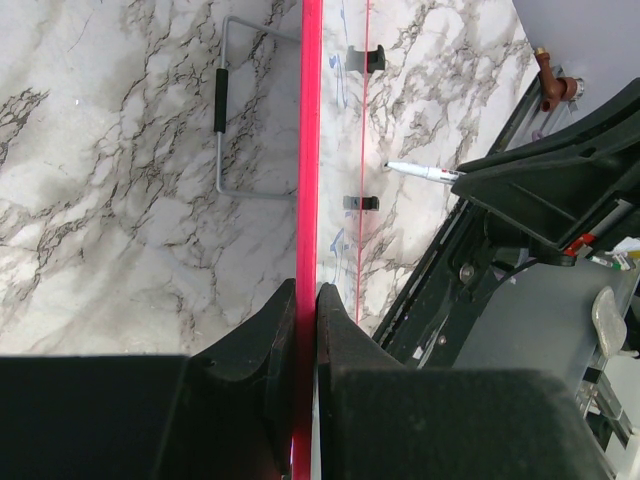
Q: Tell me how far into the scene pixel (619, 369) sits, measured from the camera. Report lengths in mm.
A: 825
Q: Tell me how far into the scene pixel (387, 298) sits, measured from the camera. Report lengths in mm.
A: 466
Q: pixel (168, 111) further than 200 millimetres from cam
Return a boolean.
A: True
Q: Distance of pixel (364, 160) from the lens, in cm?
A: 42.9
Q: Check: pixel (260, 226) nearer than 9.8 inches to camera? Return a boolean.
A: False
